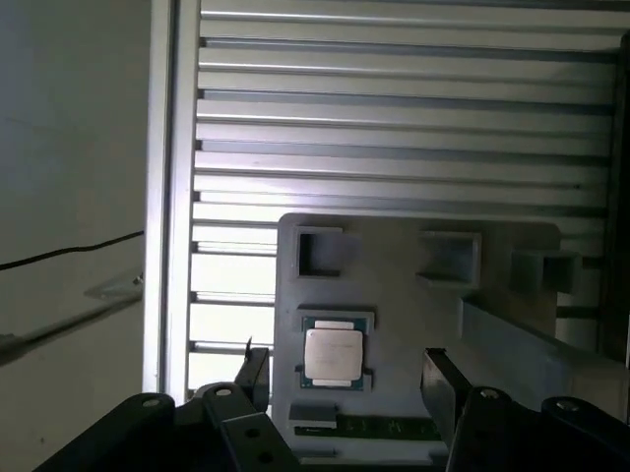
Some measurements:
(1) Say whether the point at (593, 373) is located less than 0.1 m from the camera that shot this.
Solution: no
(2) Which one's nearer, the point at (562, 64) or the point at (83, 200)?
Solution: the point at (562, 64)
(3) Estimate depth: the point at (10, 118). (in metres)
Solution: 1.143 m
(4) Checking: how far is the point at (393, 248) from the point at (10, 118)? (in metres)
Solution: 1.337 m
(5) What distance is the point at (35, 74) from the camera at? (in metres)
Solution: 1.138 m
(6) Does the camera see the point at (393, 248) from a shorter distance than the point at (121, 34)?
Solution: yes
